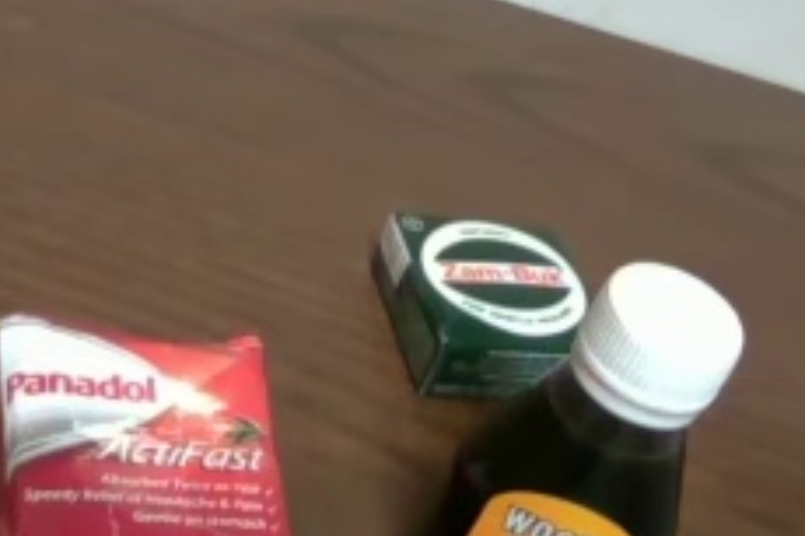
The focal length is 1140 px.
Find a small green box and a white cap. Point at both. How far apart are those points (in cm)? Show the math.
Small green box: pixel (481, 289), depth: about 35.9 cm
White cap: pixel (659, 331), depth: about 22.3 cm
Offset across the image: about 1.3 cm
Depth offset = 35.9 - 22.3 = 13.6 cm
Straight-line distance = sqrt(offset across the image^2 + depth offset^2) = sqrt(1.3^2 + 13.6^2) = 13.7 cm
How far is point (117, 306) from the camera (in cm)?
35.4
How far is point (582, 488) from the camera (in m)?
0.240
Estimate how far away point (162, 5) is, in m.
0.521
